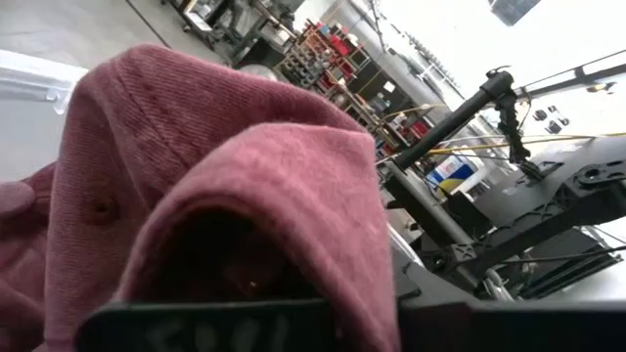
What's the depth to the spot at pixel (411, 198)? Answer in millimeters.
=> 940 millimeters
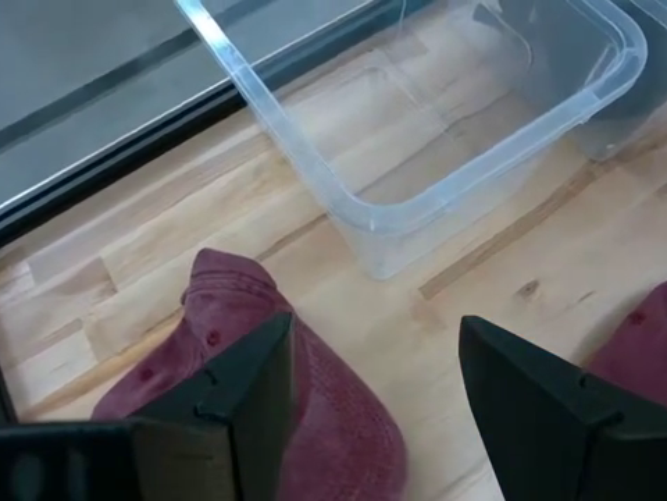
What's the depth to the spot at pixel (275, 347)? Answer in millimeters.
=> 84 millimeters
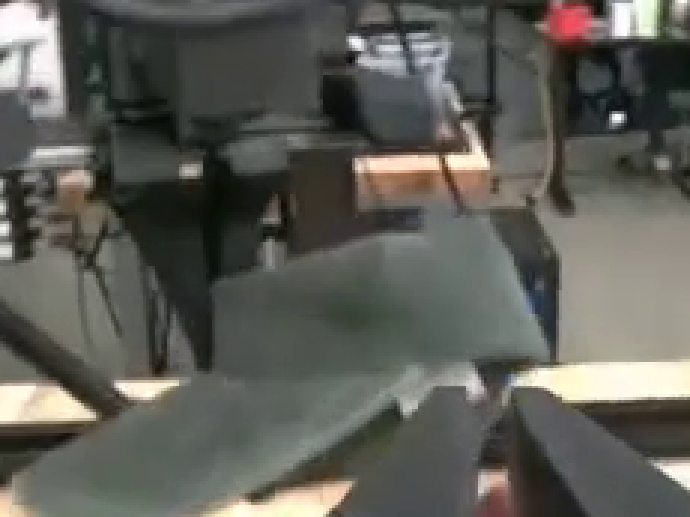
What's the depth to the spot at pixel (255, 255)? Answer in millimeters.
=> 366 millimeters
